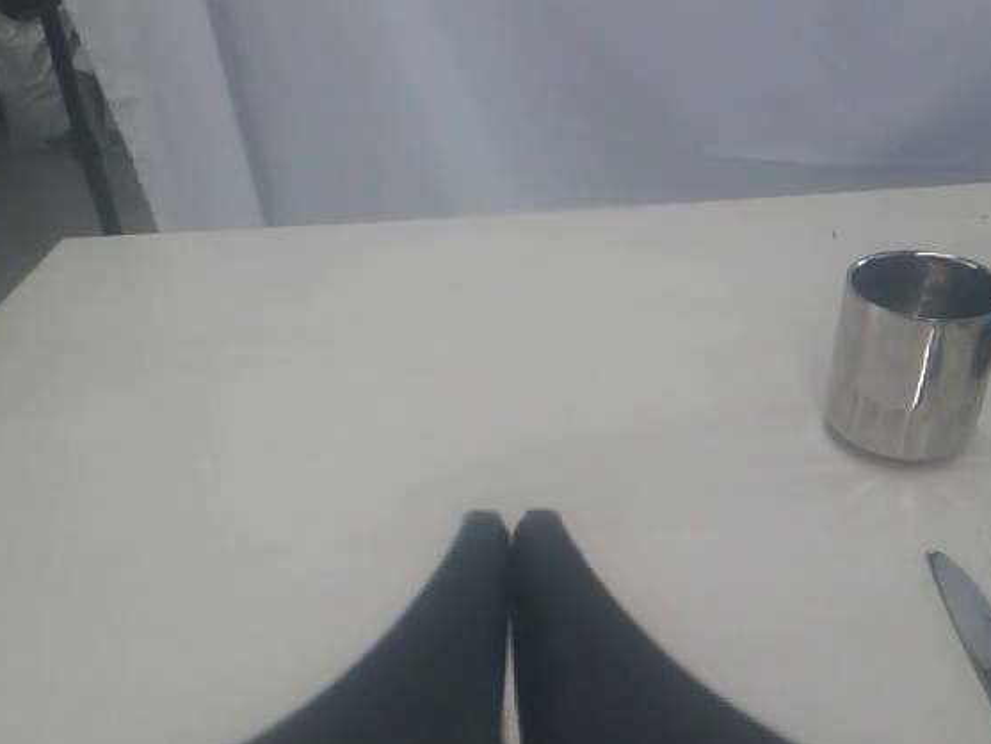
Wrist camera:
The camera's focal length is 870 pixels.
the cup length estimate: 99mm
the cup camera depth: 416mm
